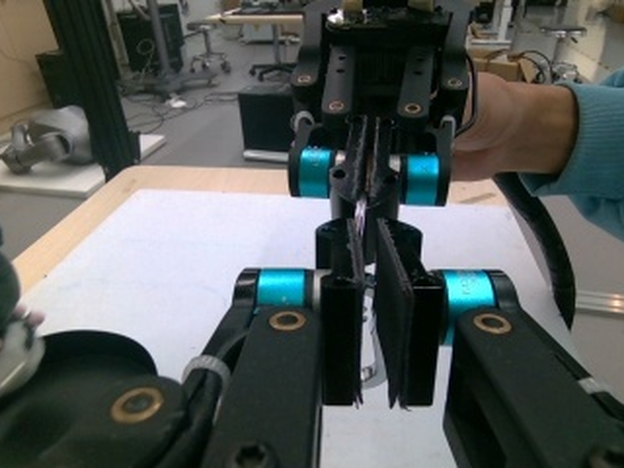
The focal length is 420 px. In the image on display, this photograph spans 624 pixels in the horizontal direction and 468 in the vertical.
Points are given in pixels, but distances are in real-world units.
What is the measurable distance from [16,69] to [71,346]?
3143 mm

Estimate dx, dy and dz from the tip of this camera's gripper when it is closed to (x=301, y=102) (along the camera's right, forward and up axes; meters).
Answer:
(-0.017, 0.047, 0.057)

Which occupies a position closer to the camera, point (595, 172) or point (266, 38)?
point (595, 172)

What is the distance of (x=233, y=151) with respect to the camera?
240.9 cm

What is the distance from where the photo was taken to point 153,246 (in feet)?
1.59

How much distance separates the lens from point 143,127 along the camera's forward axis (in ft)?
9.12

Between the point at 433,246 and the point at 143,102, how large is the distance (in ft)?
10.76

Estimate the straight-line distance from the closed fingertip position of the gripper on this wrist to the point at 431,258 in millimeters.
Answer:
359

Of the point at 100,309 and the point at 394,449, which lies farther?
the point at 100,309

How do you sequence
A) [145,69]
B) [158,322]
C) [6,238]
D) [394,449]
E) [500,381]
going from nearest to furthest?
[500,381], [394,449], [158,322], [6,238], [145,69]

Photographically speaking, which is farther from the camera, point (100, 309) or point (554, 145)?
point (100, 309)

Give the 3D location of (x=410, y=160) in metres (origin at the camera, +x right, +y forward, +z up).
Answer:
(0.030, 0.127, 0.022)

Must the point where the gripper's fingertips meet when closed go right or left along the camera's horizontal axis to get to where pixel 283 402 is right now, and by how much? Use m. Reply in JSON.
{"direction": "left", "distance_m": 0.016}

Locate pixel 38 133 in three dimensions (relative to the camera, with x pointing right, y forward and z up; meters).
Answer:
(-1.360, 2.128, 0.499)

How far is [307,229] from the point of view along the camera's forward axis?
50.6 centimetres

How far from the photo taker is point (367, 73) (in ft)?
0.56

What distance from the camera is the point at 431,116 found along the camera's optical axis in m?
0.15

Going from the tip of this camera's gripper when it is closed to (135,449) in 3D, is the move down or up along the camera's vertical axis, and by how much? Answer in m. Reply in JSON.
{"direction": "down", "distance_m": 0.016}

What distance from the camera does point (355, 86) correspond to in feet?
0.53

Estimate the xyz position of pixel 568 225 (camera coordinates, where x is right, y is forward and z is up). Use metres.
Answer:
(1.092, 1.761, 0.037)

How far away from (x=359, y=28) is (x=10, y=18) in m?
3.36

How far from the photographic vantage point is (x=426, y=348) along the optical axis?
7.7cm

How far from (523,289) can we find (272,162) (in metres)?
1.93

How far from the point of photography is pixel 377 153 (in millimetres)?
133

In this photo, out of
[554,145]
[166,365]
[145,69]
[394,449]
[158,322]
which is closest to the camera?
[554,145]

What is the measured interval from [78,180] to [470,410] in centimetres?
228.4

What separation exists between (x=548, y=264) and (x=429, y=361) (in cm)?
33.4
